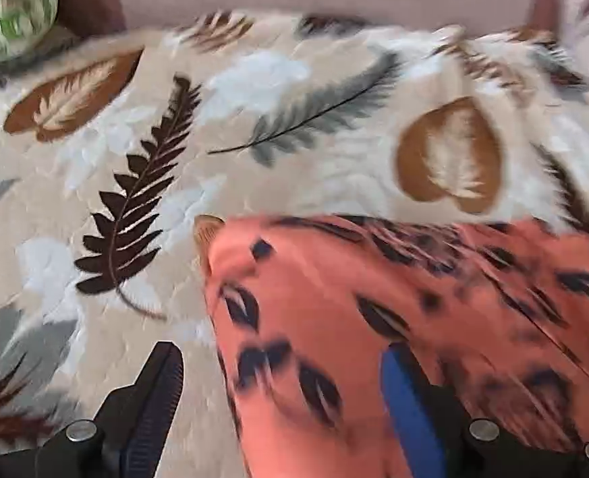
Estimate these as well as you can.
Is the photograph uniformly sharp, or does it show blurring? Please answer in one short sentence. The photograph shows noticeable blurring in places.
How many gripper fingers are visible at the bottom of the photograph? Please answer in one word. Two
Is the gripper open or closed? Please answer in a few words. The gripper is open.
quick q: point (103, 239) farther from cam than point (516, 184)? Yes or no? No
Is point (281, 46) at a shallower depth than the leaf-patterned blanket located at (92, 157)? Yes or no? No
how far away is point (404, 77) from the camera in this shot About 40.5 centimeters
